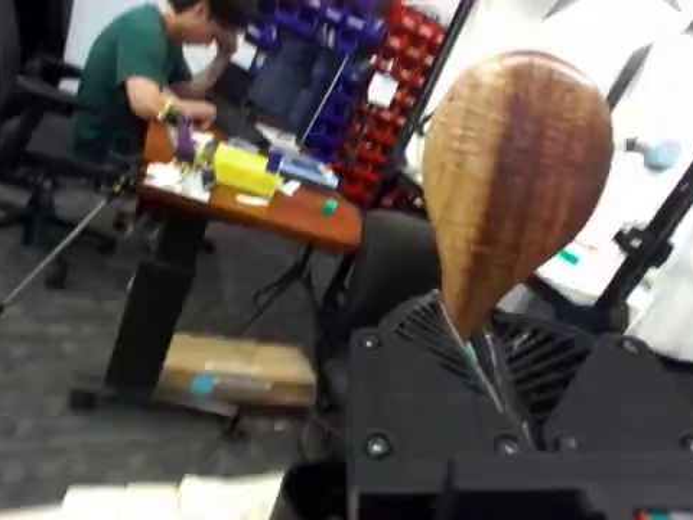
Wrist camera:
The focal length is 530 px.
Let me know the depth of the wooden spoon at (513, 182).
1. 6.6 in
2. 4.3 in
1.
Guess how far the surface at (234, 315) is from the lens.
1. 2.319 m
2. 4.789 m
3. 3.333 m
1.
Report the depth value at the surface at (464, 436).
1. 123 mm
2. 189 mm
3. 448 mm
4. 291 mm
1.
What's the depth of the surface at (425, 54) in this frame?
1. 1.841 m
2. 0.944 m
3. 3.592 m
3.
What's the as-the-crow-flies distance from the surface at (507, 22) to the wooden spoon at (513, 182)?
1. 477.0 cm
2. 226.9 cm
2.
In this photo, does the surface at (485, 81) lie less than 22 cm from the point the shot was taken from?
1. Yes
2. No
1.
